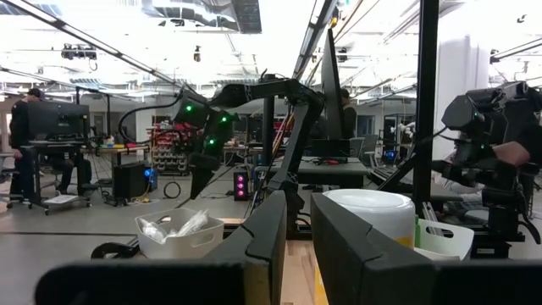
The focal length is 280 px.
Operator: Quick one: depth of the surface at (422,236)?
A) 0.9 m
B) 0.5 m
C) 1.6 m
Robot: B
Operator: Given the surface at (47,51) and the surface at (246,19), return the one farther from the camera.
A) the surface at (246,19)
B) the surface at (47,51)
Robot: B
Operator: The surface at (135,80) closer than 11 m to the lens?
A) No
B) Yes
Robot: B
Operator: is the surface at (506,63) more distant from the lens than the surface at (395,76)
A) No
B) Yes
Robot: A
